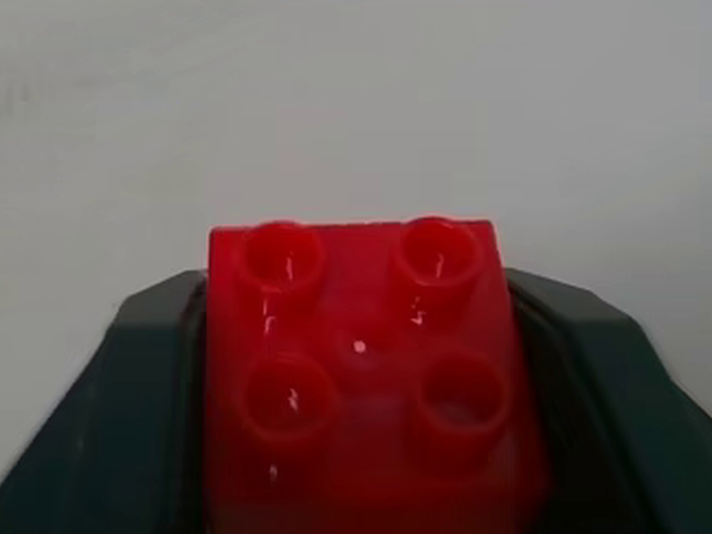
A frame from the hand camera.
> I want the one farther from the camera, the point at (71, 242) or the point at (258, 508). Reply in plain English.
The point at (71, 242), by depth.
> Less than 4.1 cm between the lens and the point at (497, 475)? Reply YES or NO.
NO
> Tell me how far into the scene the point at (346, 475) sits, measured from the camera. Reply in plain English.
Approximately 7.3 cm.
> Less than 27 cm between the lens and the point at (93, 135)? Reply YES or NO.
YES
